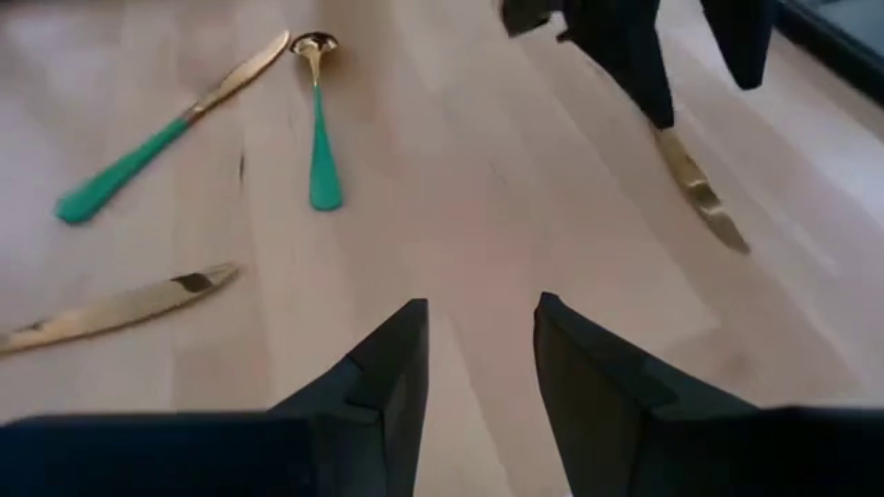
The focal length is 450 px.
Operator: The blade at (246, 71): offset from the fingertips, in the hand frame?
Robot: 17 centimetres left, 6 centimetres up and 29 centimetres forward, relative to the hand.
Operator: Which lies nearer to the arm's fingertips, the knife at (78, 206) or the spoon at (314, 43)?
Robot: Should be the knife.
